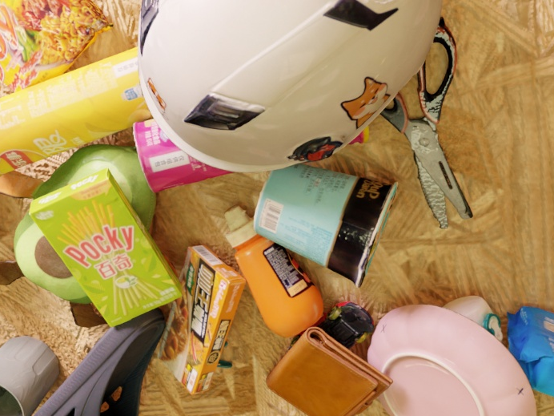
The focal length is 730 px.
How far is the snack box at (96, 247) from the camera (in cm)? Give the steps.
Endpoints: (64, 186), (146, 312)
Actual size ≈ 14.9 cm
Size in pixels = √((146 - 64)² + (312 - 186)²) = 150 px
Depth = focal length × actual size / size in pixels = 730 × 14.9 / 150 = 72.5 cm
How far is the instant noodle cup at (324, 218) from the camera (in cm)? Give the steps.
Endpoints: (260, 193), (379, 236)
Actual size ≈ 12.5 cm
Size in pixels = √((379 - 260)² + (236 - 193)²) = 127 px
Depth = focal length × actual size / size in pixels = 730 × 12.5 / 127 = 71.9 cm
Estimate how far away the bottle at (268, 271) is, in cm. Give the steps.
Endpoints: (233, 206), (305, 330)
Actual size ≈ 15.2 cm
Size in pixels = √((305 - 233)² + (330 - 206)²) = 143 px
Depth = focal length × actual size / size in pixels = 730 × 15.2 / 143 = 77.6 cm
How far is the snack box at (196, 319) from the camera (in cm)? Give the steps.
Endpoints: (219, 258), (182, 384)
Actual size ≈ 14.5 cm
Size in pixels = √((219 - 182)² + (384 - 258)²) = 131 px
Depth = focal length × actual size / size in pixels = 730 × 14.5 / 131 = 80.8 cm
